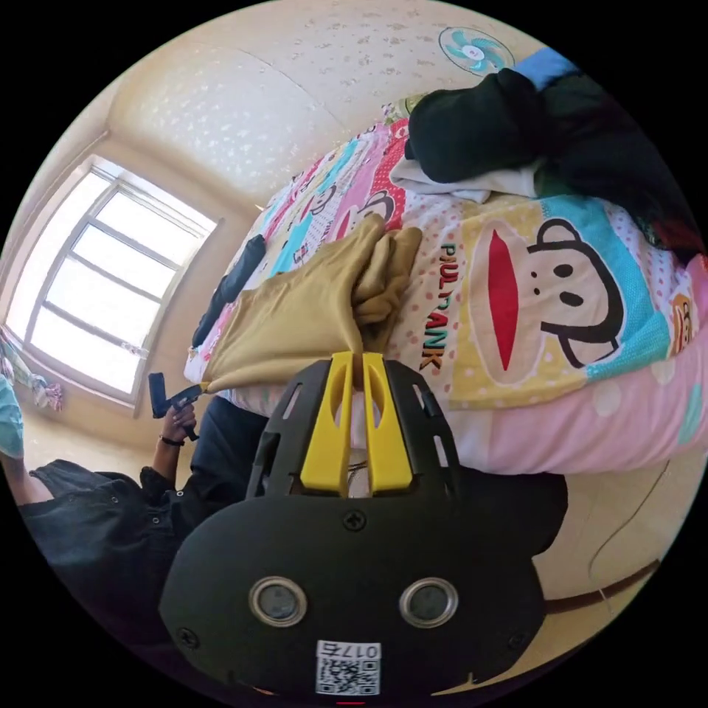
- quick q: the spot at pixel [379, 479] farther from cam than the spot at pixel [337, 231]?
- Nope
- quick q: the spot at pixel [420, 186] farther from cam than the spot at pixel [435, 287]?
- Yep
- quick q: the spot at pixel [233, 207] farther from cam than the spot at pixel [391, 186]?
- Yep
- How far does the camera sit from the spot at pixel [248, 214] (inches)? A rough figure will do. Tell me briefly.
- Roughly 70 inches from the viewpoint.
